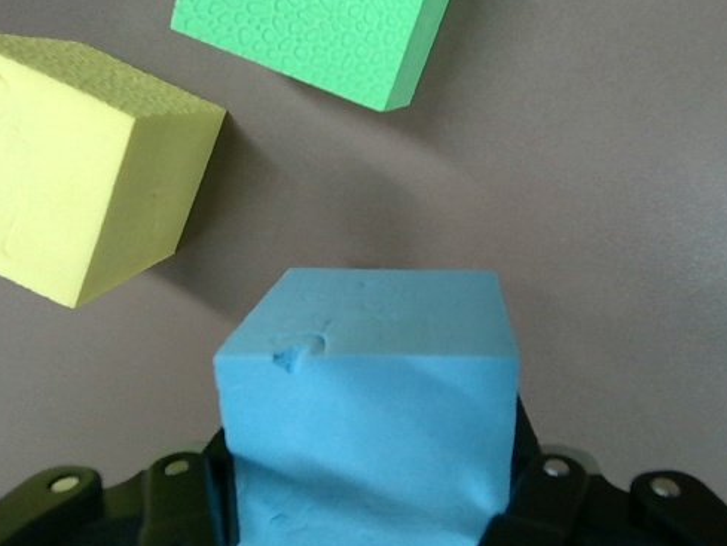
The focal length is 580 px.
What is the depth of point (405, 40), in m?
0.143
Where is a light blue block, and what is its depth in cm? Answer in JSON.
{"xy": [366, 383], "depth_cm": 11.1}
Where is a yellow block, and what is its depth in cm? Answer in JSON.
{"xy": [76, 155], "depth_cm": 16.0}
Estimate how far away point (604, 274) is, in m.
0.213
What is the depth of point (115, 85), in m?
0.178
